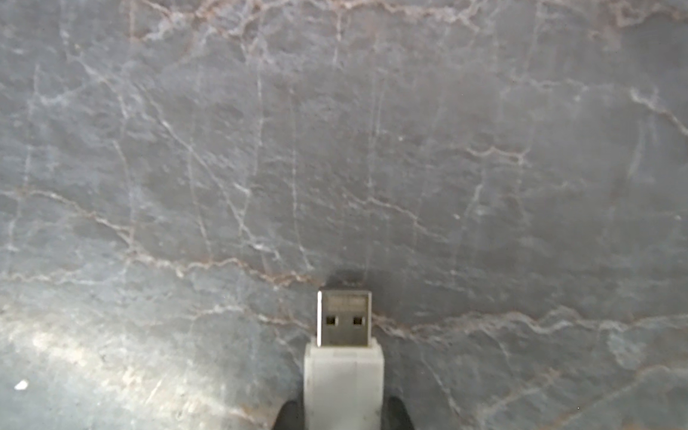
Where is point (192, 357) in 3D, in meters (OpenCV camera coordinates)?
(-0.036, 0.031, 0.098)

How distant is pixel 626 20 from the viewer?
89 millimetres

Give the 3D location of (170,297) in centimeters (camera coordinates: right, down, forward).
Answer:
(-4.1, 1.8, 9.6)

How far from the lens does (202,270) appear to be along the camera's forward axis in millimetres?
95

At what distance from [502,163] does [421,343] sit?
0.144ft

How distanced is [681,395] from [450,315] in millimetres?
60

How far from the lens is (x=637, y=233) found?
3.77 inches

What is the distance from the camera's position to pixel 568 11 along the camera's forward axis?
8.8 cm

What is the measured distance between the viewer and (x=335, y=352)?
91mm

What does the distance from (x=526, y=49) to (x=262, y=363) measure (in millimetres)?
92

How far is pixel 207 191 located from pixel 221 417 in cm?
5.1

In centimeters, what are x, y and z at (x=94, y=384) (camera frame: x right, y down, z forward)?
(-6.0, 3.8, 9.8)

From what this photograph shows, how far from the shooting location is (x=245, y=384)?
9.9 centimetres

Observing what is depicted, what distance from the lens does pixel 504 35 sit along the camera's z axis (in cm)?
8.9

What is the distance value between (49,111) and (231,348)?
2.58 inches

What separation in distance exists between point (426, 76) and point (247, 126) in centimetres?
4.2

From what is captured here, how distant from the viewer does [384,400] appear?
3.75 inches

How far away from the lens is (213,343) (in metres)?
0.097
